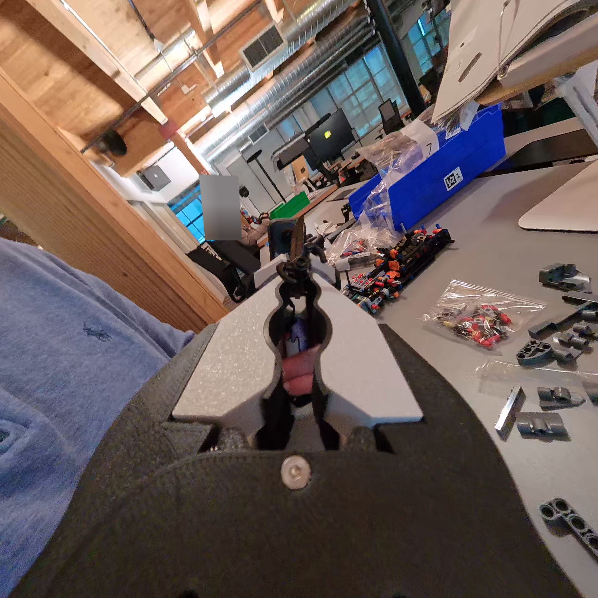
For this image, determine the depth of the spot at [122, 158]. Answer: 4447 mm from the camera.
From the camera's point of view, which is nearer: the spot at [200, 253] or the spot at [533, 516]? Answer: Should be the spot at [533, 516].
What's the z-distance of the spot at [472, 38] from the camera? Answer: About 334 mm from the camera.
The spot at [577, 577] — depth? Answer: About 122 mm from the camera.
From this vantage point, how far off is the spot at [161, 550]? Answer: The depth is 40 mm.
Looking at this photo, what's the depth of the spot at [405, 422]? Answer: Maybe 63 mm.
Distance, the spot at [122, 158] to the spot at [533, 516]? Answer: Just about 5996 mm.
